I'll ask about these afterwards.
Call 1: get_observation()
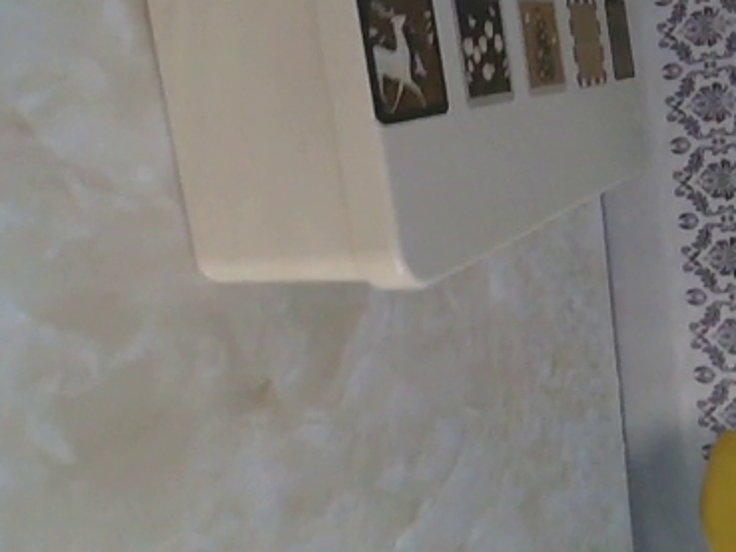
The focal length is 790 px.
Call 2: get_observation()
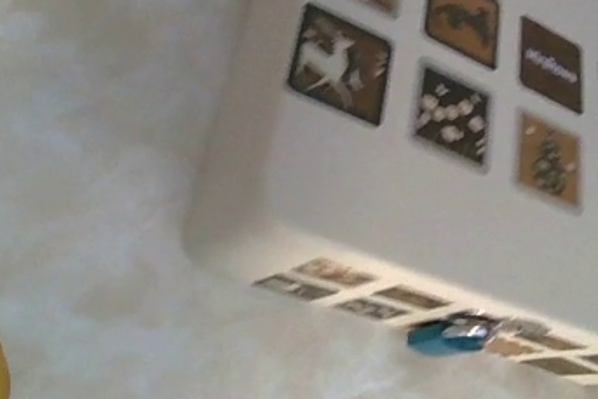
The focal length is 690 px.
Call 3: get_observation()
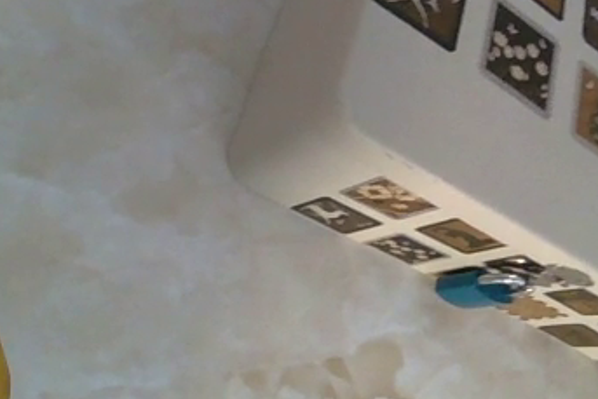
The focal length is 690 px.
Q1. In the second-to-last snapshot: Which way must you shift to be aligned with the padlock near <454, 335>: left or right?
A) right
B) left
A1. A) right

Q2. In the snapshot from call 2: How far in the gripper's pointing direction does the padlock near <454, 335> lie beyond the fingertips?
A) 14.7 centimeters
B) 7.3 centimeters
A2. A) 14.7 centimeters

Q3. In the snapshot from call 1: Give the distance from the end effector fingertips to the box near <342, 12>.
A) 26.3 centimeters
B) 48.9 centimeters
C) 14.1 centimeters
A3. C) 14.1 centimeters

